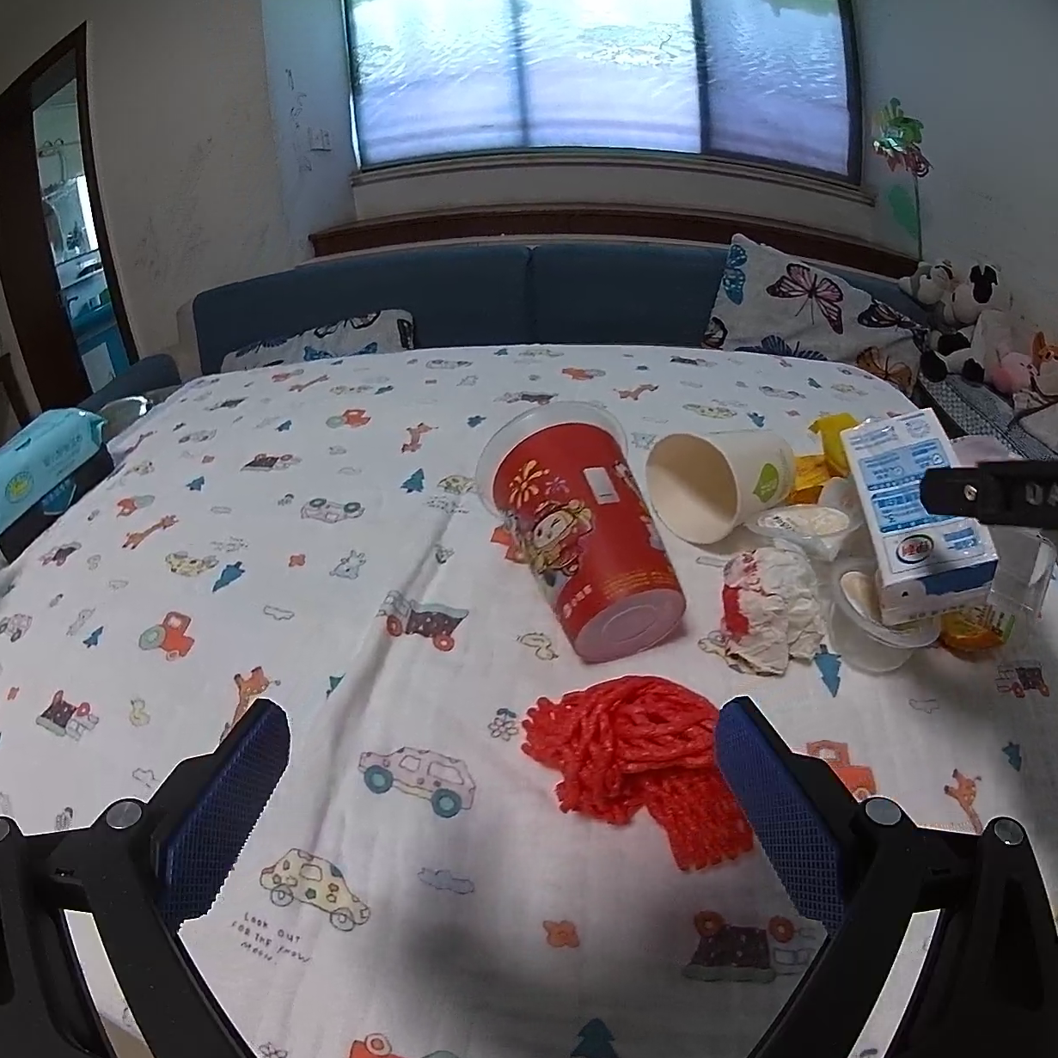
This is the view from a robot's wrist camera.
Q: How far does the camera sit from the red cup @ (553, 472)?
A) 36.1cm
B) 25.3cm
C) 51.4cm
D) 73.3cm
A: B)
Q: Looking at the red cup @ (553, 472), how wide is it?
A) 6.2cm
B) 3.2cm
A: A)
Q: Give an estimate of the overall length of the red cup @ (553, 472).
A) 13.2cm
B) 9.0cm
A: A)
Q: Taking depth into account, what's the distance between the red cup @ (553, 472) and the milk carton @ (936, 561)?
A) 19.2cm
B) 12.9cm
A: A)
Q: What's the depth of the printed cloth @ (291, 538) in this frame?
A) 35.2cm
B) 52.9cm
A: A)
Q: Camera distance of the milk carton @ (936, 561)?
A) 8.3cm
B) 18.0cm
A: B)
